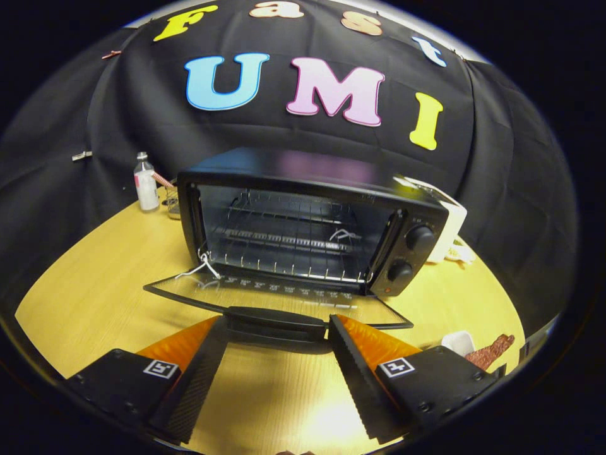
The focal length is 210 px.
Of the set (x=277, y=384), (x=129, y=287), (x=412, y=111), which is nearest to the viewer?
(x=277, y=384)

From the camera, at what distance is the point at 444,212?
8.51 inches

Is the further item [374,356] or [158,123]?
[158,123]

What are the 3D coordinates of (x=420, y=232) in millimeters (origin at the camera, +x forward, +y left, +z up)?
(224, -145, -5)

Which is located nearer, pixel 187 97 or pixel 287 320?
pixel 287 320

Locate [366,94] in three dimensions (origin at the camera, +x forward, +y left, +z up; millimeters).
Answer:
(618, -268, 593)

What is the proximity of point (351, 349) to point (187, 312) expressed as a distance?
0.235m

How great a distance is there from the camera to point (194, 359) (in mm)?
70

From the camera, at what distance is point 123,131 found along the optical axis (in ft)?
1.704

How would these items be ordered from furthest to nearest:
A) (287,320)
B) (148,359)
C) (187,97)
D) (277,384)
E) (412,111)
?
(412,111)
(187,97)
(277,384)
(287,320)
(148,359)

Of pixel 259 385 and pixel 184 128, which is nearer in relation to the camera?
pixel 259 385

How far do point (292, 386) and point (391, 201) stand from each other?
10.04 inches

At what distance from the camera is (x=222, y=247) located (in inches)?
11.86

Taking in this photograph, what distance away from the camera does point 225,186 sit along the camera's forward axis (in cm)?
20.4

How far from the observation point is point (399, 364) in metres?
0.063

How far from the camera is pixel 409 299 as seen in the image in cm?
30.7

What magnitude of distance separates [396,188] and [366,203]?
0.233 ft

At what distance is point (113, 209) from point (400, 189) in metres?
1.049

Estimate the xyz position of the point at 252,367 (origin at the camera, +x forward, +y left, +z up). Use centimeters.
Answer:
(17.6, 5.0, -18.0)

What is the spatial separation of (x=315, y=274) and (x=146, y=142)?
0.863 meters

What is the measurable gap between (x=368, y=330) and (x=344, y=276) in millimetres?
170

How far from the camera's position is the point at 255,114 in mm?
642

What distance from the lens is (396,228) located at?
0.231 metres
